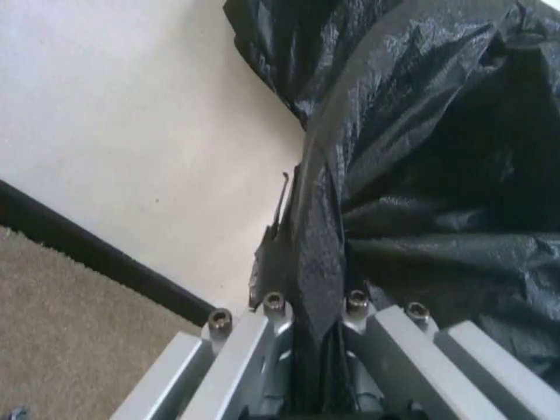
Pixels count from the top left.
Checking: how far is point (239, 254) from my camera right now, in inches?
21.6 inches
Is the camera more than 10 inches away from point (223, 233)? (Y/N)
Y
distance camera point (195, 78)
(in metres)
0.367 metres
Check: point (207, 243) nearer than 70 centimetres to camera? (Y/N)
Y
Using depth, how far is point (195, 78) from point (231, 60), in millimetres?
51 millimetres
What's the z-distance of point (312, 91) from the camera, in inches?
12.9 inches
